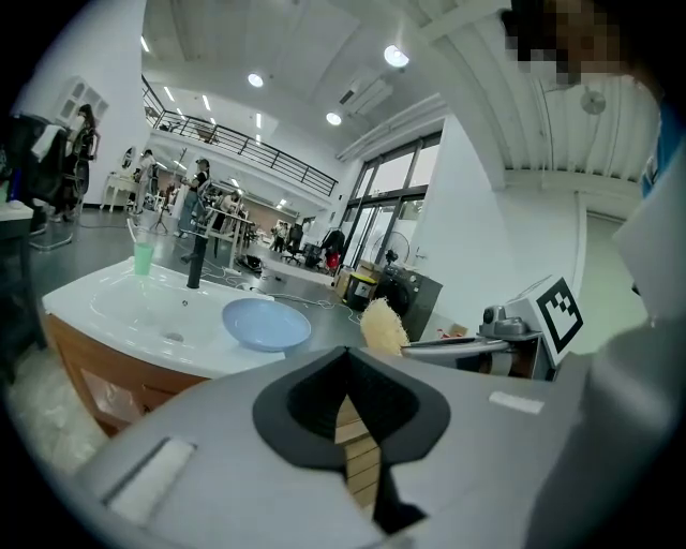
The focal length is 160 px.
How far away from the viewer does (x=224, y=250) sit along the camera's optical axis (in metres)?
2.544

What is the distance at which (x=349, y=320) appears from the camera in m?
2.089

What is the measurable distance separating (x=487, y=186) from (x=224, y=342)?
2.887 metres

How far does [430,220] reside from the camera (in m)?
2.339

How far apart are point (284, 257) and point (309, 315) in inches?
111.72

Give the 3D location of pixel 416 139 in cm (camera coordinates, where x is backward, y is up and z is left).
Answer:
(-325.4, 335.9, -182.3)

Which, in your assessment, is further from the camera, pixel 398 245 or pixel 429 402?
pixel 398 245

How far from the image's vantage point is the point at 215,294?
0.471m

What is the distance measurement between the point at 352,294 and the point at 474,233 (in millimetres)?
1938

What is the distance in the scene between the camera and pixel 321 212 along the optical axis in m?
5.666

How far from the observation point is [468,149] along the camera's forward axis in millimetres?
1867

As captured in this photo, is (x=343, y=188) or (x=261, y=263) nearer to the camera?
(x=261, y=263)

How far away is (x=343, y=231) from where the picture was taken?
5107mm

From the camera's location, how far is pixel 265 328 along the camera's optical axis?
0.424m

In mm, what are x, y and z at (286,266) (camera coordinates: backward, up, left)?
(-3536, 122, 1304)

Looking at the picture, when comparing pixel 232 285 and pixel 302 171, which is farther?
pixel 302 171

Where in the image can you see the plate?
[265, 324]

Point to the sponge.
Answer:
(383, 326)

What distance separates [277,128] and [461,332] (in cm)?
685.3
